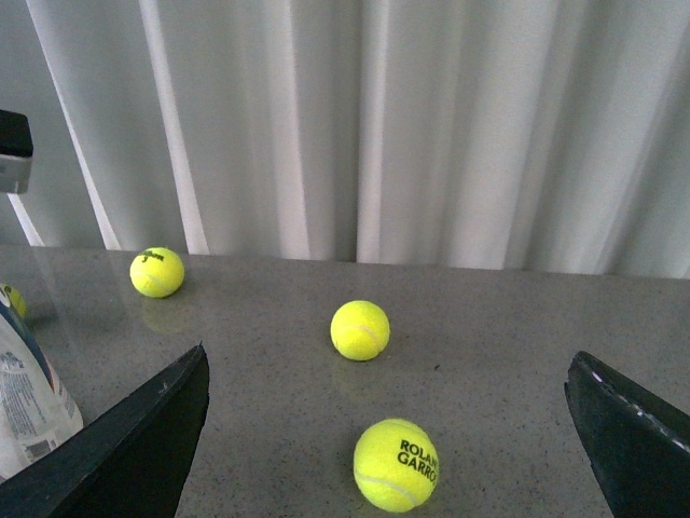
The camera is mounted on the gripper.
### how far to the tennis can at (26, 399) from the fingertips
12.2 in

